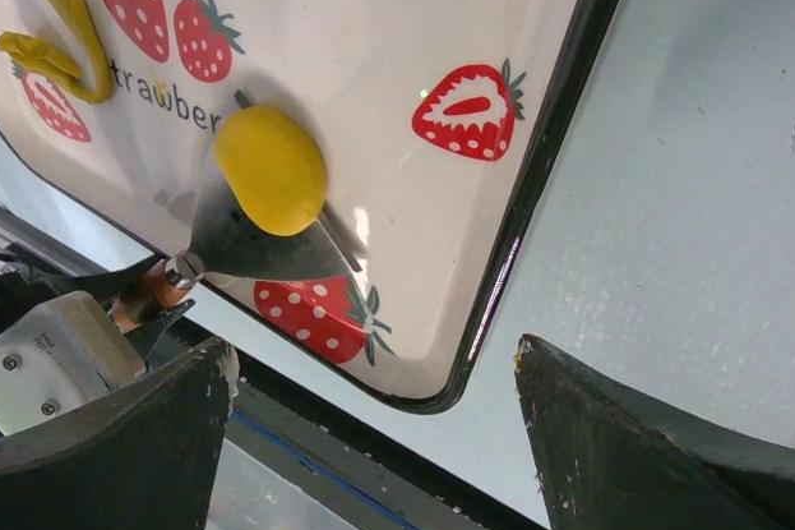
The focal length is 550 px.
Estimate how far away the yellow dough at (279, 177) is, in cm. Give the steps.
True span ≈ 5.3 cm
Endpoints: (242, 110), (307, 225)
Span in pixels = √((307 − 242)² + (225 − 110)²) = 132 px
Distance = focal length × true span ÷ span in pixels = 550 × 5.3 ÷ 132 = 22.1 cm
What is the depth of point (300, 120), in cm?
21.7
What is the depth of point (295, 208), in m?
0.227
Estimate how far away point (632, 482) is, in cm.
8.2
